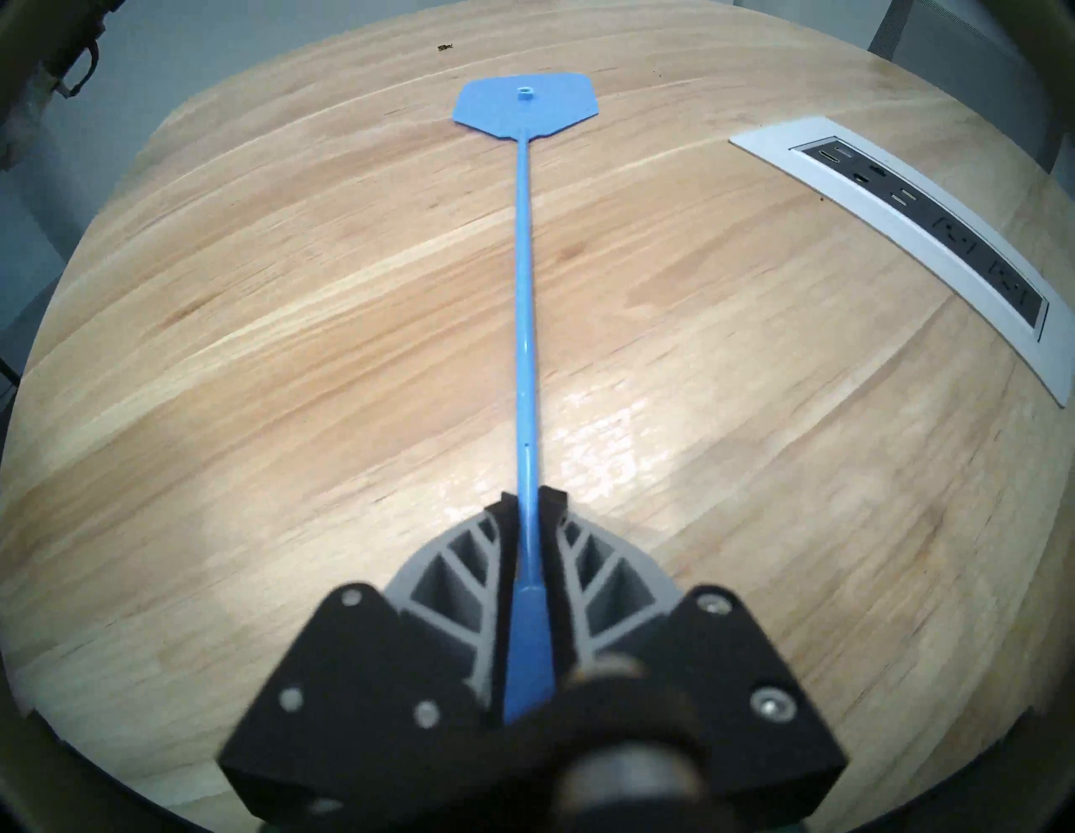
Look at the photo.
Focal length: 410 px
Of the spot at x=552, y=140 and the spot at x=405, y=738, the spot at x=405, y=738 is higher.
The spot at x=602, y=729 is 5.5 centimeters above the table.
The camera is 11.8 centimeters above the table.
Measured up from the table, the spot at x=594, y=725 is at 5.5 centimeters.
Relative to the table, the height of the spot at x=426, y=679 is 5.0 centimeters.
